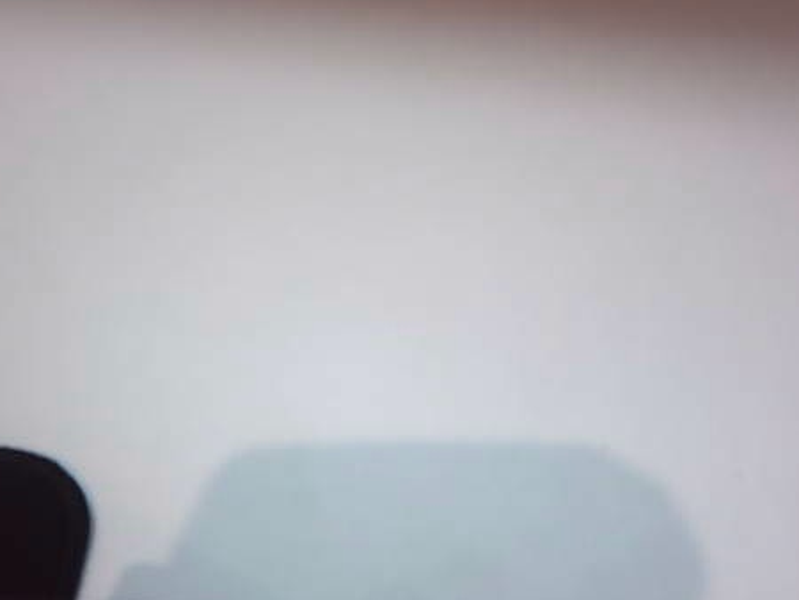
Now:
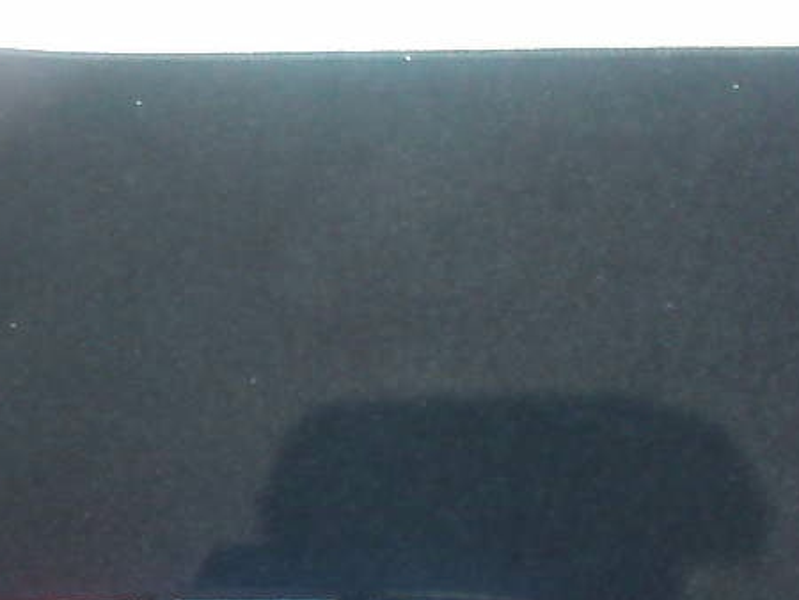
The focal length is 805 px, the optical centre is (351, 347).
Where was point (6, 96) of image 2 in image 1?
out of view
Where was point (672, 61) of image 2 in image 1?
out of view
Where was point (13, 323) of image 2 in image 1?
out of view
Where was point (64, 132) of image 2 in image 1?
out of view
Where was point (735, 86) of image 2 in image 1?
out of view
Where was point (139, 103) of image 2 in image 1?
out of view
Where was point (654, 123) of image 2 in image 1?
out of view
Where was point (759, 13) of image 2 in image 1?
out of view
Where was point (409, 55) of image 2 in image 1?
out of view
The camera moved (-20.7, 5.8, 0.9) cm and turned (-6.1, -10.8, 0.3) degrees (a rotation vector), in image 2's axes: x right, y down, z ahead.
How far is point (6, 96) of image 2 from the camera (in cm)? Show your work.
Match in image 1: out of view, so can't triangulate
Estimated depth ≈ 20.7 cm
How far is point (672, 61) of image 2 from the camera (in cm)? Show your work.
Match in image 1: out of view, so can't triangulate
Estimated depth ≈ 17.1 cm
